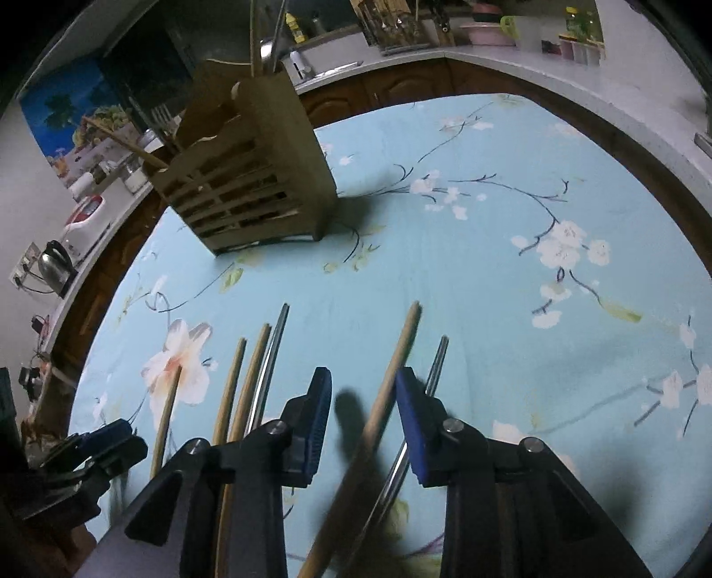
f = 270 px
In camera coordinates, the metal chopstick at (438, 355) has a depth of 13cm.
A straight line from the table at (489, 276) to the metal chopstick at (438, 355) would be 6cm long.
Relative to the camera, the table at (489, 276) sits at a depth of 14cm.
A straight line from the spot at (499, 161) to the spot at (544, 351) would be 19cm long.
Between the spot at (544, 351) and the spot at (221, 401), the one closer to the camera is the spot at (544, 351).
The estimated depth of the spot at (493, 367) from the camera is 12cm.
